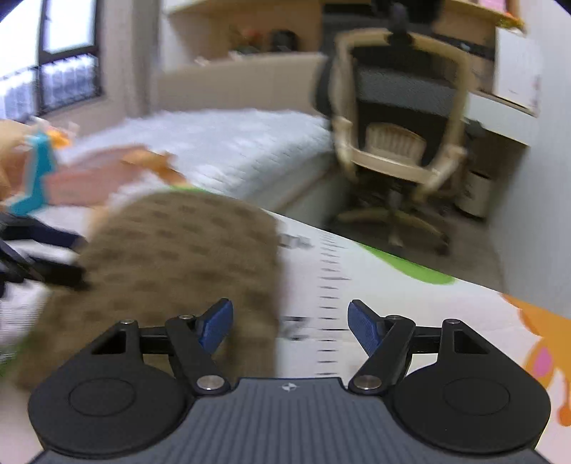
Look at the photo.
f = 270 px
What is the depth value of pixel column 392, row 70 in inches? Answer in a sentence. The estimated depth of pixel column 392, row 70 from the camera is 27.0 in.
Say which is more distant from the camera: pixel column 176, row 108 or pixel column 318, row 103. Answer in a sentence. Out of pixel column 176, row 108 and pixel column 318, row 103, the one further from the camera is pixel column 176, row 108.
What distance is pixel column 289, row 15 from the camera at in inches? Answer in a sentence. The camera is separated from pixel column 289, row 15 by 52.5 in.
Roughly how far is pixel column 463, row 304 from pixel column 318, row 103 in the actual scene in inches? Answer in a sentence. Pixel column 463, row 304 and pixel column 318, row 103 are 34.7 in apart.
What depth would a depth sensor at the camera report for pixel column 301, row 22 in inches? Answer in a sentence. The distance from the camera to pixel column 301, row 22 is 52.7 in.
